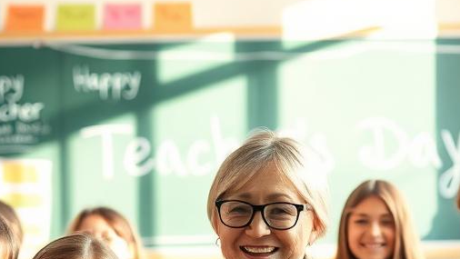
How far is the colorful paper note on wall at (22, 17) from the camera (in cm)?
478.5
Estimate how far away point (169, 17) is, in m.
4.797
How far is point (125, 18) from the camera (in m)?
4.793
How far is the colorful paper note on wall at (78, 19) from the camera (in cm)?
479.3
